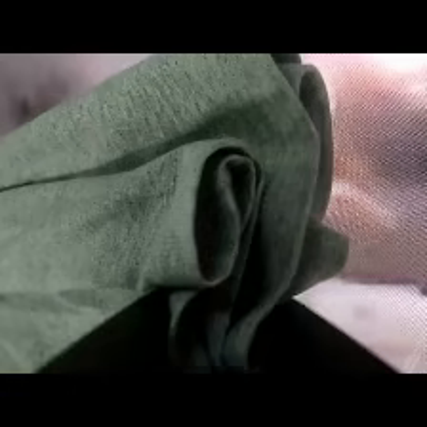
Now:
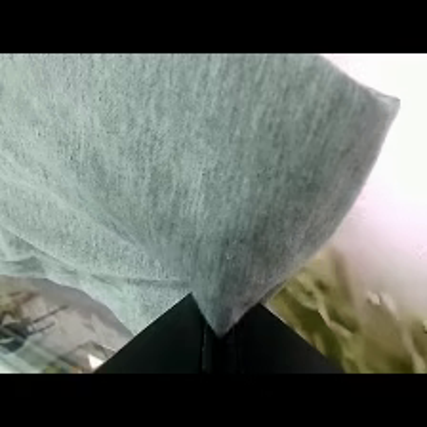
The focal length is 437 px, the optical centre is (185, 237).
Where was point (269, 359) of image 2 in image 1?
on the gripper
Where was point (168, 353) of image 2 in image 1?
on the gripper
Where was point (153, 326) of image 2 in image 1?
on the gripper
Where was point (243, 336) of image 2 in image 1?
on the gripper
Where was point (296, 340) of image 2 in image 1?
on the gripper
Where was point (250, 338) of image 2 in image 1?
on the gripper
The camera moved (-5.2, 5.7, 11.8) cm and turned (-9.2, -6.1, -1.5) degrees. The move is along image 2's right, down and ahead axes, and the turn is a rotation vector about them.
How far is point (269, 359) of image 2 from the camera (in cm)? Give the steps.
Same point in image 1: it moves with the camera, so can't triangulate
Estimated depth ≈ 10.2 cm
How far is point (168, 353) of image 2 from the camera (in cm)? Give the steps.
Same point in image 1: it moves with the camera, so can't triangulate
Estimated depth ≈ 10.4 cm
